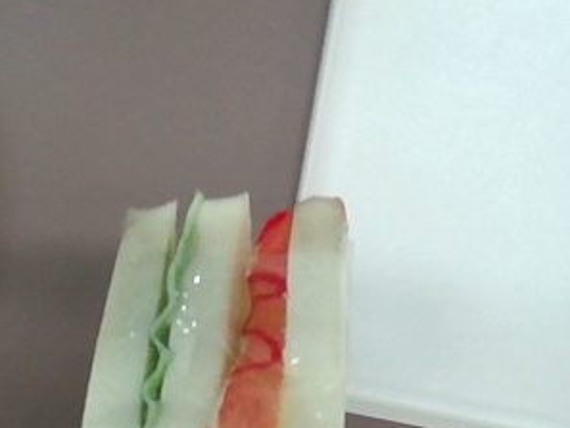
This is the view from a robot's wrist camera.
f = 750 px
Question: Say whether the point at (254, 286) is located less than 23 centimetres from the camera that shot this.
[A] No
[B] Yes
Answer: [B] Yes

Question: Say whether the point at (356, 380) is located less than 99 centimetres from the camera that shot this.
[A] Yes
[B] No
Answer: [A] Yes

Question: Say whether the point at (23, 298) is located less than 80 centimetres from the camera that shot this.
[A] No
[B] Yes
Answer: [B] Yes

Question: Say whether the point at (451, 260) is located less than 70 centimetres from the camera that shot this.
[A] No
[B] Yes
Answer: [B] Yes

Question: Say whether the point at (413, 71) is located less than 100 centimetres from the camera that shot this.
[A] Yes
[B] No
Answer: [A] Yes

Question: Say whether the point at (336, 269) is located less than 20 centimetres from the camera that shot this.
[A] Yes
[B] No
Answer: [A] Yes

